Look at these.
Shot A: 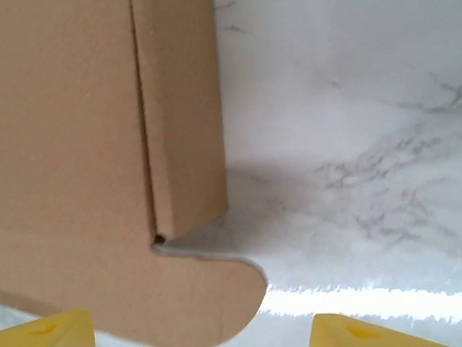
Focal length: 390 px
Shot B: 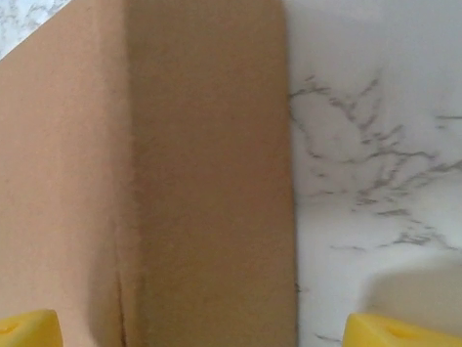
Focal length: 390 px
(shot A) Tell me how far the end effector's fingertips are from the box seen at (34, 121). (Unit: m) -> about 0.135 m
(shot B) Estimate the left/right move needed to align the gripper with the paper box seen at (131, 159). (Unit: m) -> left by 0.015 m
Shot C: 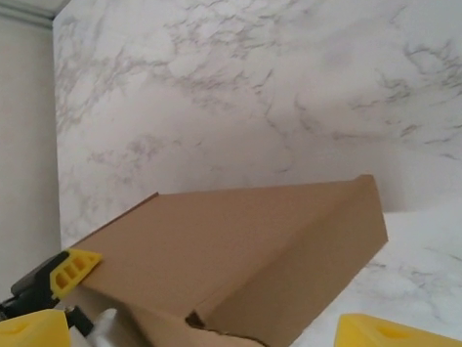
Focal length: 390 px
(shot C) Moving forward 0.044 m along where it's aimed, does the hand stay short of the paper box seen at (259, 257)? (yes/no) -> yes
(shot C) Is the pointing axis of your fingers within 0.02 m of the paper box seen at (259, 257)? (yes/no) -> no
